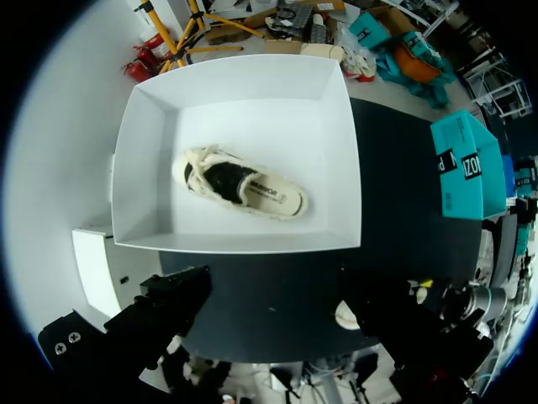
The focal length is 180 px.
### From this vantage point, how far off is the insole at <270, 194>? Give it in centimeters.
31.3 centimeters

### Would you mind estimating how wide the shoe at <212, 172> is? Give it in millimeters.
75 millimeters

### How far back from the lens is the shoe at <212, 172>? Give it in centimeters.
28.2 centimeters

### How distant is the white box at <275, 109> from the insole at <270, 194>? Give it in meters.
0.186 meters

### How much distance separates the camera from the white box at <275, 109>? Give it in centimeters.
33.9 centimeters

